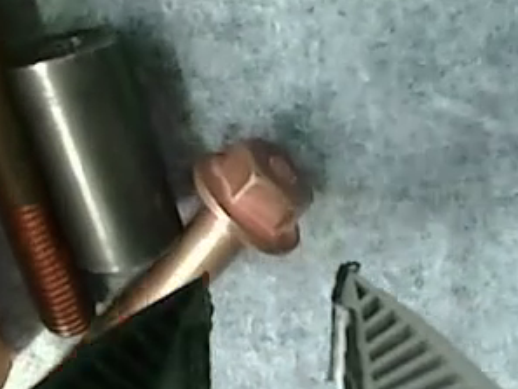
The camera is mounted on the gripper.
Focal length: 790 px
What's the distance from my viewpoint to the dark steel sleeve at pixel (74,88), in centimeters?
11.1 cm.
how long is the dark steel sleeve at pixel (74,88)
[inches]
1.4 in.
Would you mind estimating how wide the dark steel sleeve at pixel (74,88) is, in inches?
0.7 in.
